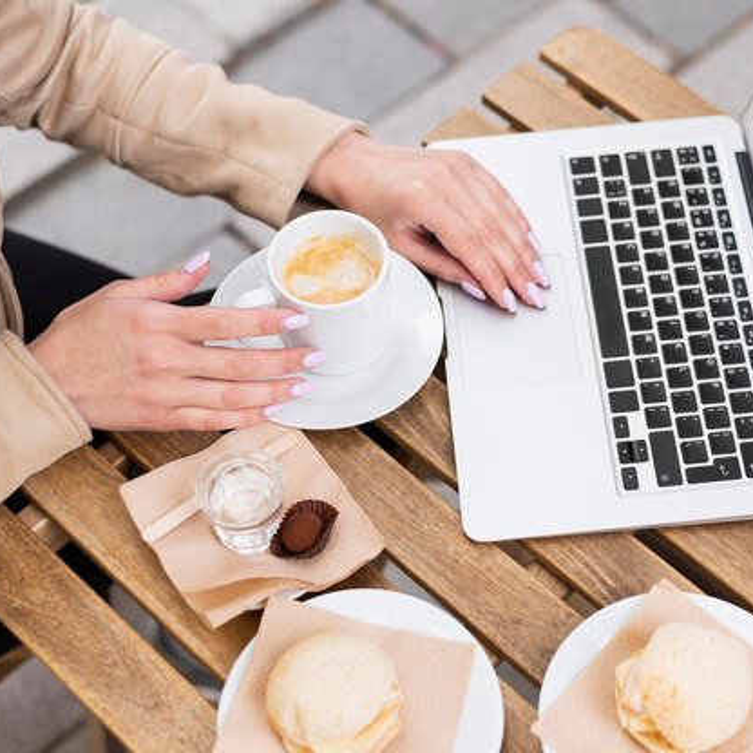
(1) What's the distance to the brown paper napkin seen at (598,715) from the camera position?
Solution: around 107 cm
(2) What is the distance between the camera and the beige napkin seen at (261,571)?
Solution: around 111 cm
(3) How far does the camera sit from the laptop key seen at (605,303)?
Solution: around 125 cm
